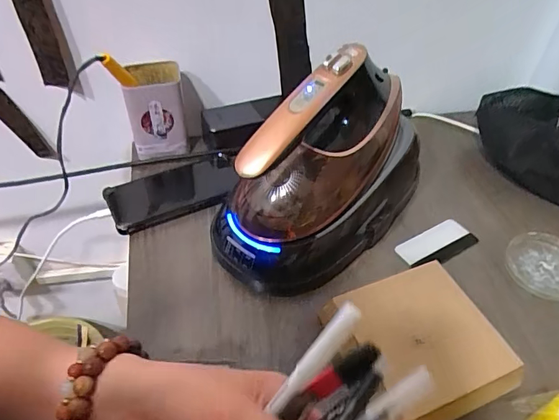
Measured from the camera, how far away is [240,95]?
0.641m

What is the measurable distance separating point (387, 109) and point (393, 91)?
0.030 meters

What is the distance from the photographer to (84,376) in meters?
0.270

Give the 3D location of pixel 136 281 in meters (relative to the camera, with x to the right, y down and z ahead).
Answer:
(-0.156, 0.078, 0.485)

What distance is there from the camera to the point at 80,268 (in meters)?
0.850

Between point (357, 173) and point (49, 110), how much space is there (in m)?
0.438

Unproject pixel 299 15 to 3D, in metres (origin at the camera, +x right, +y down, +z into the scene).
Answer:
(0.024, -0.234, 0.533)

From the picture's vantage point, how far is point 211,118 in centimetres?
62.1

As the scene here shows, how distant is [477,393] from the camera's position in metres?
0.378

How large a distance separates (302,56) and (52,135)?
1.246 ft

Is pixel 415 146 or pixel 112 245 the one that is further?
pixel 112 245

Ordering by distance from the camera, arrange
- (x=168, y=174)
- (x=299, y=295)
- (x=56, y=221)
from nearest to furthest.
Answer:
1. (x=299, y=295)
2. (x=168, y=174)
3. (x=56, y=221)

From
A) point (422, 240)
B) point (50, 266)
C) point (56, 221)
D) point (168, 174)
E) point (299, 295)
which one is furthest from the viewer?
point (50, 266)

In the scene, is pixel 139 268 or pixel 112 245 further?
pixel 112 245

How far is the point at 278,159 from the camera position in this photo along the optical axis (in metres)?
0.399

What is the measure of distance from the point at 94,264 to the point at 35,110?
0.337 m

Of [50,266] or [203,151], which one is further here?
[50,266]

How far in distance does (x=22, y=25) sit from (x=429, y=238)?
0.558m

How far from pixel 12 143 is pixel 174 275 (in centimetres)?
36.3

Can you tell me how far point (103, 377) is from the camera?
0.900ft

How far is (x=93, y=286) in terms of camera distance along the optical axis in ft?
2.888

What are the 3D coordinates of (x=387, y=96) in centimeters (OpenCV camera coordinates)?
(11.8, -12.4, 48.6)

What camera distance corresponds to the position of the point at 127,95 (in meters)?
0.536
